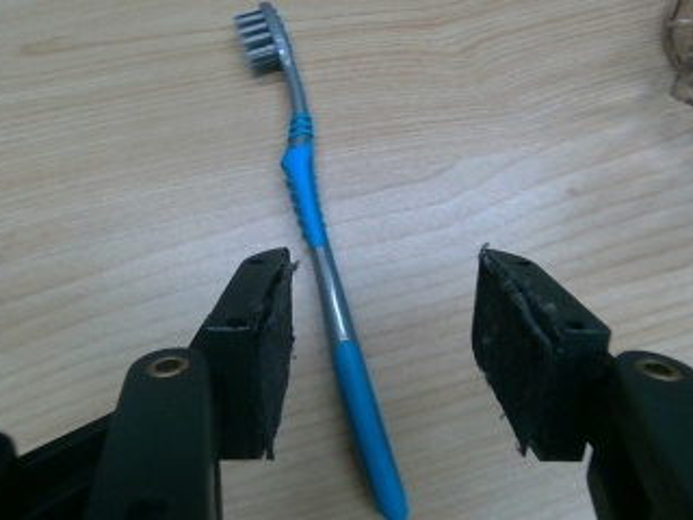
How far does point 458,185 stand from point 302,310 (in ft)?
0.226

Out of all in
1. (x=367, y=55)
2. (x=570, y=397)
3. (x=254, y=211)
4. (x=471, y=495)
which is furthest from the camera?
(x=367, y=55)

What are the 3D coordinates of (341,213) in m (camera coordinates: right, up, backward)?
(-0.002, 0.016, -0.160)

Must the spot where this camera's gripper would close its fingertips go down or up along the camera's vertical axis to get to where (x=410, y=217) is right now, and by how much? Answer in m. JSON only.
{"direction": "up", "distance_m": 0.022}

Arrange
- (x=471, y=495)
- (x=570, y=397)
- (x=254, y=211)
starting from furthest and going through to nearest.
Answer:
(x=254, y=211) → (x=471, y=495) → (x=570, y=397)

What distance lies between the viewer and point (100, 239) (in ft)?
0.514

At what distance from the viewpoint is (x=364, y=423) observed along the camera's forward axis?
0.126 metres

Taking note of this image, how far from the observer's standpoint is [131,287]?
5.94 inches

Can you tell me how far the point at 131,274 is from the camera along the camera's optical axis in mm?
152

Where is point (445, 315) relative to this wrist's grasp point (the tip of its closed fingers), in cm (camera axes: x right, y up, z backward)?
(2.3, -1.0, -3.4)

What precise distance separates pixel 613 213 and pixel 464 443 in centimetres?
9.2

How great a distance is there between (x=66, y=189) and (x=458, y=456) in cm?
15.6

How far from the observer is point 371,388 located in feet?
0.433

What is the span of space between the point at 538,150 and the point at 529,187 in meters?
0.016

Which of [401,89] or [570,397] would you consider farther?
[401,89]

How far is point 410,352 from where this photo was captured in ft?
0.471

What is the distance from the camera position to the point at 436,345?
0.144 metres

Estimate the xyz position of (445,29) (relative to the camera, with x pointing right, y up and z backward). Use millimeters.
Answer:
(39, 92, -188)

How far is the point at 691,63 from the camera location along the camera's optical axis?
0.537 ft

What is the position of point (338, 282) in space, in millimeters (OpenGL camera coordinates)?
(-2, -7, -145)

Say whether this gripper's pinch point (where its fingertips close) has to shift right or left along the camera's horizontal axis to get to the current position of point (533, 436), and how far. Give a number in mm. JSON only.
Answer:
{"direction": "right", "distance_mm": 23}

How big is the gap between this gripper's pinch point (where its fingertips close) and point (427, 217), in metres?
0.054

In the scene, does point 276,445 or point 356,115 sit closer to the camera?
point 276,445

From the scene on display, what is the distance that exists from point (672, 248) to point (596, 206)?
27mm

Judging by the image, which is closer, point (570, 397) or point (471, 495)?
point (570, 397)

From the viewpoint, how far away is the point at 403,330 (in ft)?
0.478

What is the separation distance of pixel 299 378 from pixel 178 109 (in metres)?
0.109
